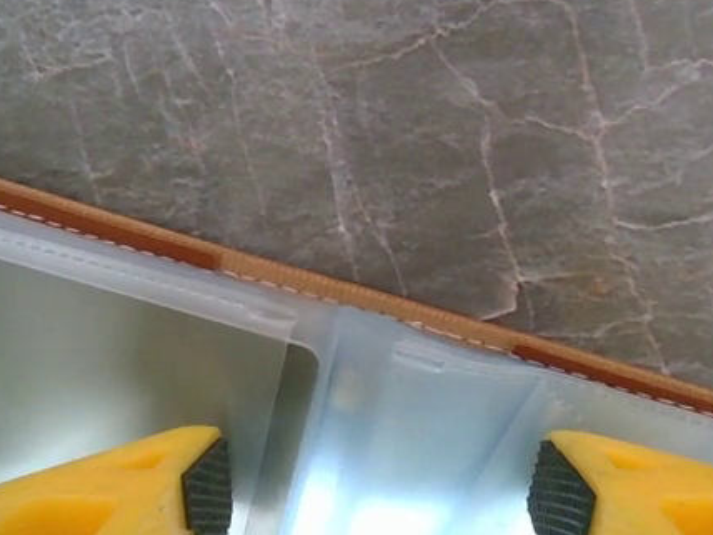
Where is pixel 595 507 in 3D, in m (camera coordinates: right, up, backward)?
(0.027, -0.026, -0.073)

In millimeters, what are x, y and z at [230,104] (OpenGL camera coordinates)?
(-17, 23, -90)

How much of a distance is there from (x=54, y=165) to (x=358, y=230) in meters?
0.047

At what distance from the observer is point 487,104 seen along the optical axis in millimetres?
83

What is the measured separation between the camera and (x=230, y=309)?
0.299 feet

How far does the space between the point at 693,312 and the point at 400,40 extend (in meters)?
0.054

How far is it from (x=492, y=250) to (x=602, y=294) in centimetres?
1.6

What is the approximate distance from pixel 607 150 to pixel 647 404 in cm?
3.7

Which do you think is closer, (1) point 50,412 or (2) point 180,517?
(2) point 180,517

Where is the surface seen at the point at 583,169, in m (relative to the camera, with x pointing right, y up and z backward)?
(0.030, 0.013, -0.083)

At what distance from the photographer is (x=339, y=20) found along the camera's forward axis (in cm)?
8.3

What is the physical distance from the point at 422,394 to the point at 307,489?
0.077 feet

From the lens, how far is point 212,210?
3.77 inches

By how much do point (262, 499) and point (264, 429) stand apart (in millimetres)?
12

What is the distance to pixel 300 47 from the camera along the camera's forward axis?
85 mm

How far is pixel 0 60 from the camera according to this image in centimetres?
9.4

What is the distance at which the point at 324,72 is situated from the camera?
86 mm

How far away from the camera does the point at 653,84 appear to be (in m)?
0.078

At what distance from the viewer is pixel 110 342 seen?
96 millimetres
